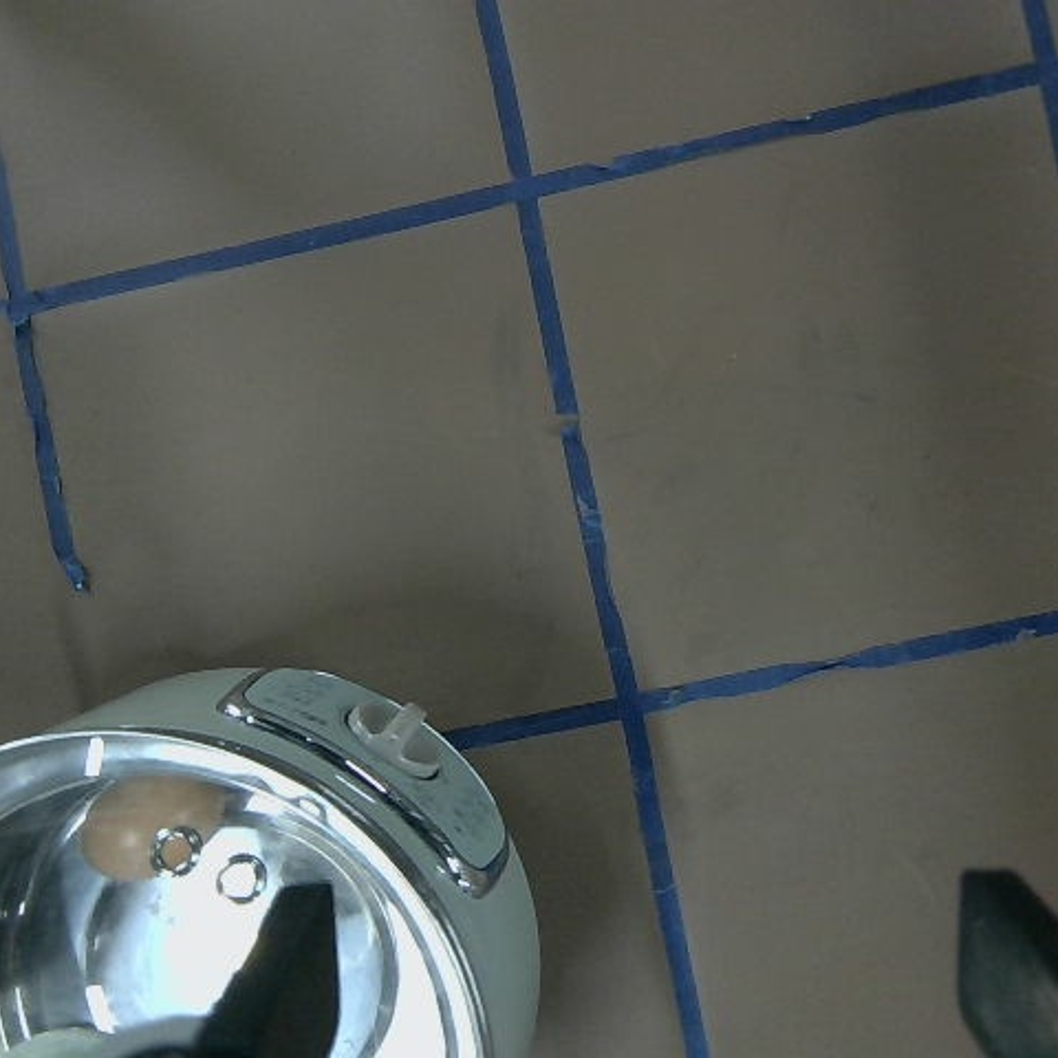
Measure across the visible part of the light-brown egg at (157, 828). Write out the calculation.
Real size ≈ 5.1 cm
Opposite edges: (82, 828), (217, 828)
Size in pixels = 217 − 82 = 135 px
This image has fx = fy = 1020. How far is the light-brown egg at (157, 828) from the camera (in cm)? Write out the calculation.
Depth = focal length × real size ÷ size in pixels = 1020 × 5.1 ÷ 135 = 38.5 cm
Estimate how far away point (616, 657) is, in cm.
45.5
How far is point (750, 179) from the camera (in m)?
0.45
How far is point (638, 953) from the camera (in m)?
0.46
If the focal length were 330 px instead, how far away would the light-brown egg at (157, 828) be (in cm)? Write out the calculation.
Depth = focal length × real size ÷ size in pixels = 330 × 5.1 ÷ 135 = 12.5 cm
